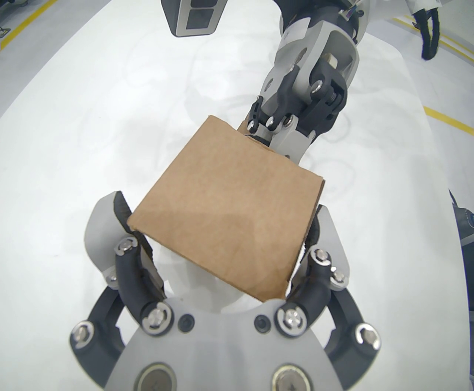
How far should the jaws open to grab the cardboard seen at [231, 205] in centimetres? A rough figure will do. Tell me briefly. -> Probably around 8 centimeters.
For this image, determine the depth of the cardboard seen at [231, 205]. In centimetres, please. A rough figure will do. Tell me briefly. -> Roughly 9 centimeters.
